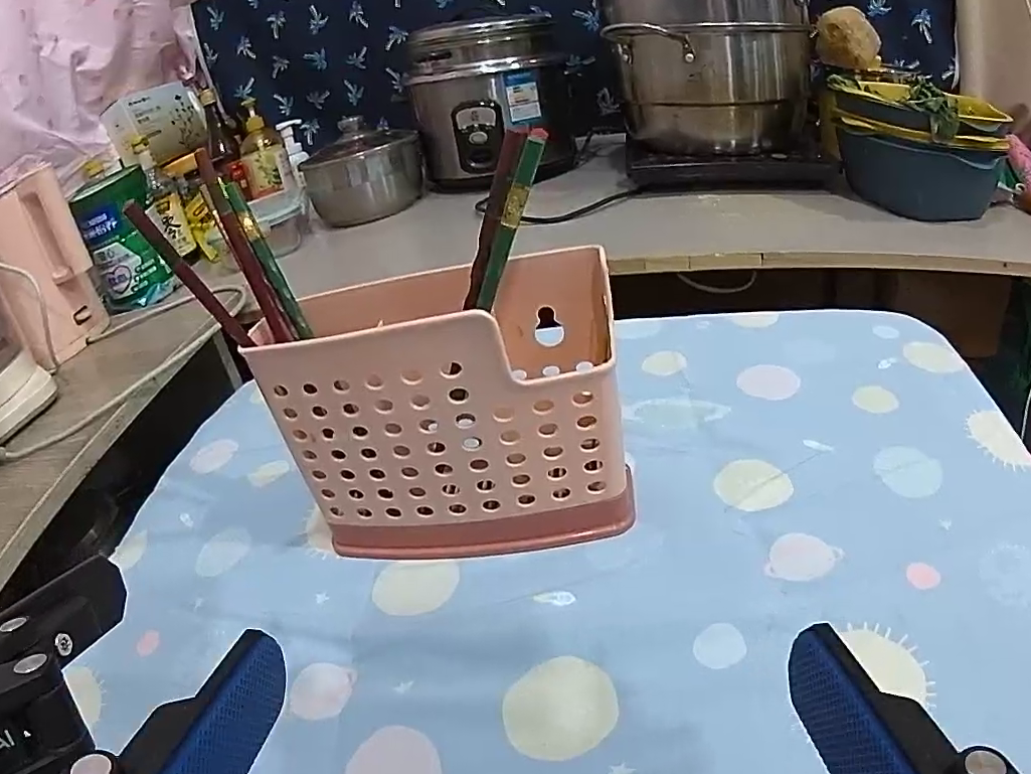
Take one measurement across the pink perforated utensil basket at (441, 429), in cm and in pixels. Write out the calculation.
Actual span ≈ 15.9 cm
Edge pixels: (418, 273), (463, 555)
Span in pixels = √((463 - 418)² + (555 - 273)²) = 286 px
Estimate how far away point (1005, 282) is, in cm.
60.8
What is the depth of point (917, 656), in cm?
24.3
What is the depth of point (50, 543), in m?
0.507
